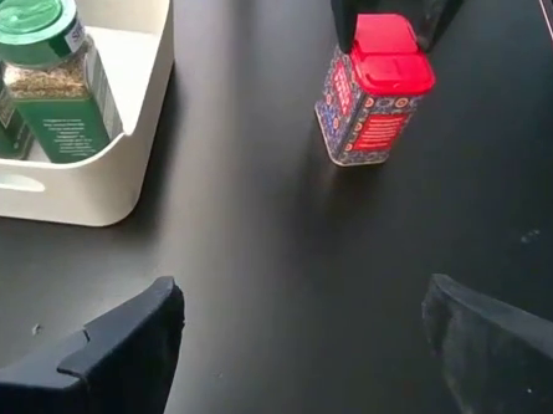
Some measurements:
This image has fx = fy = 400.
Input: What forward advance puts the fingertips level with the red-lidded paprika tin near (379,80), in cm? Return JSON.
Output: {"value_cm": 15.1}
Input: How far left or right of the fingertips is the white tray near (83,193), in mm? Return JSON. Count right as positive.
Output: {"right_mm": -109}
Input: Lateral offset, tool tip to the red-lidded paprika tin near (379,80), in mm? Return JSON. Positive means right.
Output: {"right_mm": 55}
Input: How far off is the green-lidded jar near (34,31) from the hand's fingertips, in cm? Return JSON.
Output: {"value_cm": 17.4}
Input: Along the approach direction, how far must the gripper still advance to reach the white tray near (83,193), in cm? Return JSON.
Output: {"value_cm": 11.4}
